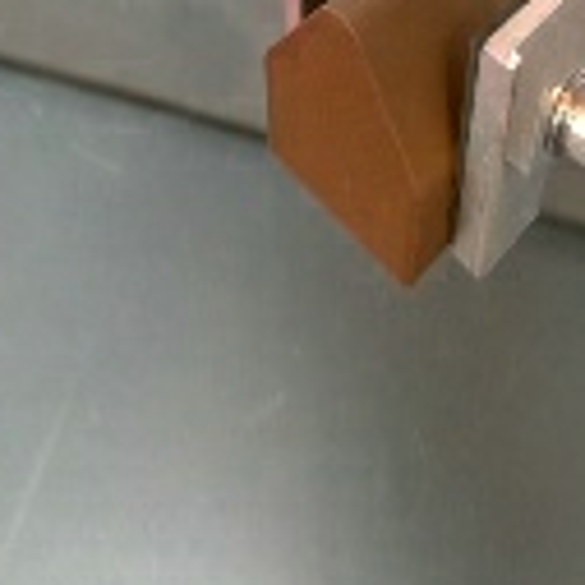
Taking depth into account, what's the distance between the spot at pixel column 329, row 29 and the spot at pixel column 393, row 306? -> 17.0 cm
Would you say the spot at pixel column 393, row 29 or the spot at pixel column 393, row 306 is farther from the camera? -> the spot at pixel column 393, row 306
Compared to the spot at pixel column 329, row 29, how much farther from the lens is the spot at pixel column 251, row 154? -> 20.1 cm
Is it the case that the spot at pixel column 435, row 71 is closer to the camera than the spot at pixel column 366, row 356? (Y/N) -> Y
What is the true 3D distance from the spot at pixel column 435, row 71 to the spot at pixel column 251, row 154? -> 20.5 cm
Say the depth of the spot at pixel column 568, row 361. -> 26.8 cm
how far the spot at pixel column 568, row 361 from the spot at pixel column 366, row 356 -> 7.8 cm
